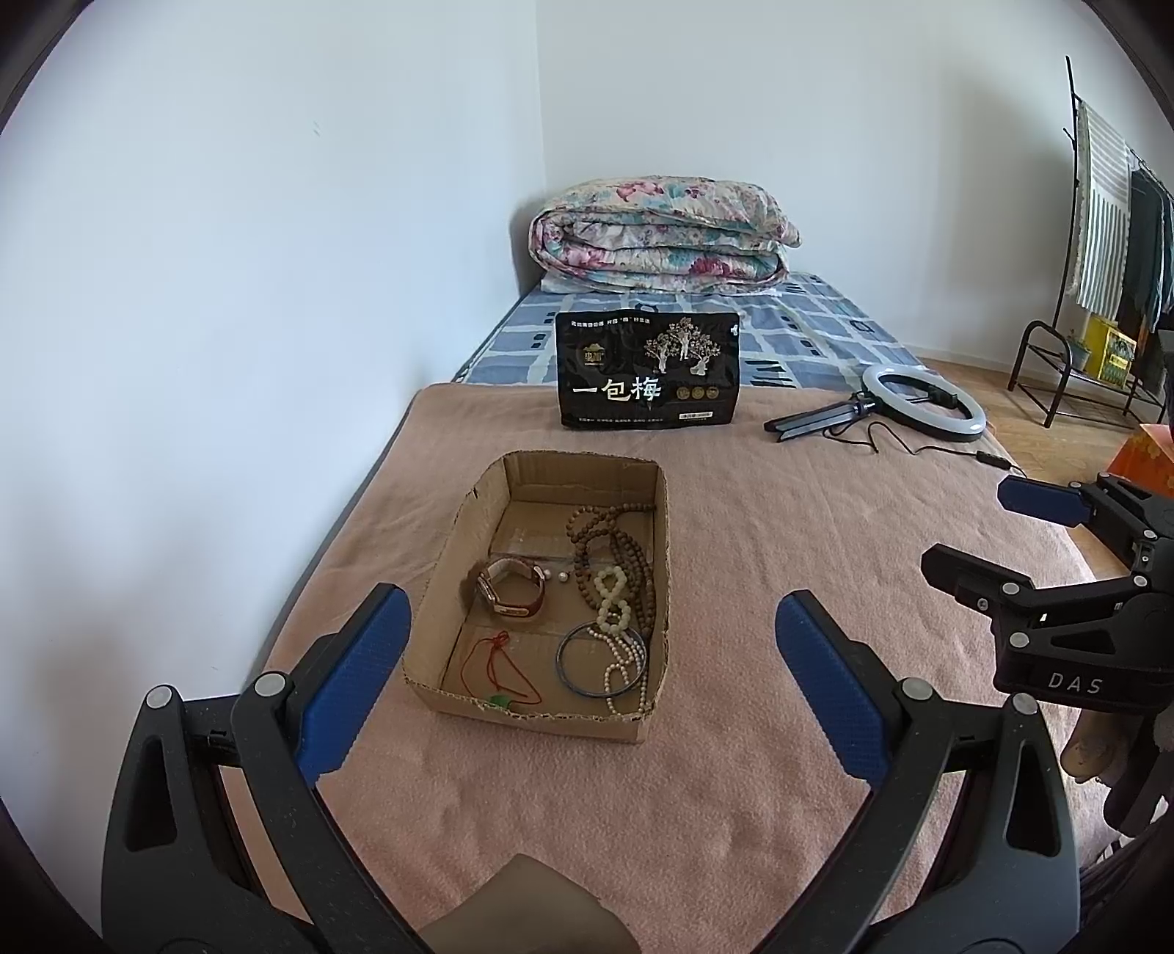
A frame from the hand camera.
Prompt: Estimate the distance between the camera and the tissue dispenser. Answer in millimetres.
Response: Not visible.

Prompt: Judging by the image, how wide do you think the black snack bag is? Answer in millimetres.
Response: 152

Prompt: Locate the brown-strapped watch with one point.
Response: (510,587)

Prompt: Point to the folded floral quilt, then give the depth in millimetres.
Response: (660,238), 1091 mm

